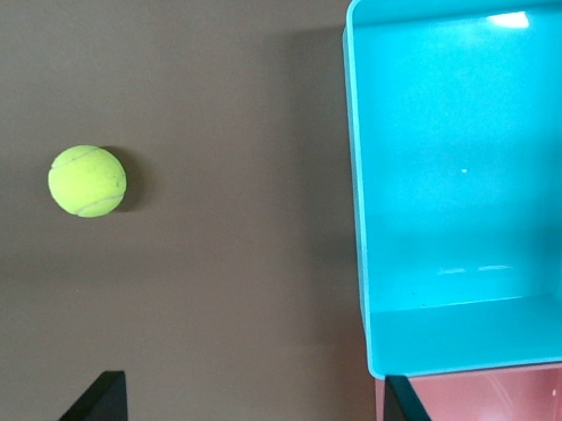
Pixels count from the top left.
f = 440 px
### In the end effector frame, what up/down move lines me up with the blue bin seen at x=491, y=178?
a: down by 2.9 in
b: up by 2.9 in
b: up by 2.9 in

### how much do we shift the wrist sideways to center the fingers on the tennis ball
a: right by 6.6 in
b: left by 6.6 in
b: left by 6.6 in

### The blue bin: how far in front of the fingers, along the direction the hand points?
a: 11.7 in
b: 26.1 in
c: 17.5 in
a: 11.7 in

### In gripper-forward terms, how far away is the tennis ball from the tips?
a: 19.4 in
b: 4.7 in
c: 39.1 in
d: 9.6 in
d: 9.6 in

